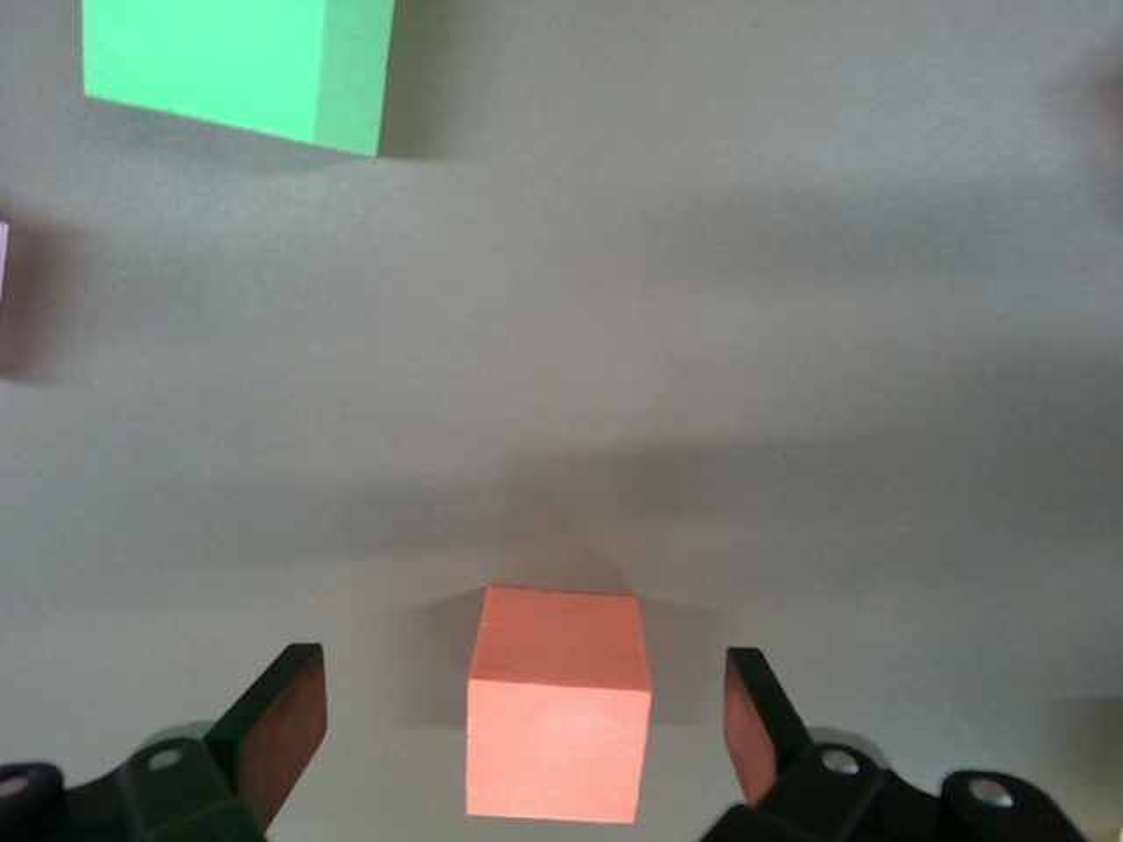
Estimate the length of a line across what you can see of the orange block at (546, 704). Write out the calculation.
True span ≈ 6.1 cm
Edges: (469, 700), (648, 710)
Span in pixels = sqrt((648 - 469)^2 + (710 - 700)^2) = 179 px
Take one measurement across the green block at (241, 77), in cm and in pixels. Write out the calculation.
True span ≈ 8.2 cm
Edges: (85, 77), (385, 77)
Span in pixels = 385 - 85 = 300 px
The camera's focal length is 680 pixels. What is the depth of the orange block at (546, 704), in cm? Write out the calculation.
Distance = focal length * true span / span in pixels = 680 * 6.1 / 179 = 23.2 cm
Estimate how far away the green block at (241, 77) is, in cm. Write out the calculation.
Distance = focal length * true span / span in pixels = 680 * 8.2 / 300 = 18.6 cm
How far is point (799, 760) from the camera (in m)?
0.11
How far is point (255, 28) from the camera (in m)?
0.17
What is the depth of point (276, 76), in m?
0.17
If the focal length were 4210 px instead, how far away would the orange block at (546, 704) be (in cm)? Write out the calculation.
Distance = focal length * true span / span in pixels = 4210 * 6.1 / 179 = 143.5 cm
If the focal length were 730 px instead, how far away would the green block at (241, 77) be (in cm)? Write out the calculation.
Distance = focal length * true span / span in pixels = 730 * 8.2 / 300 = 20.0 cm
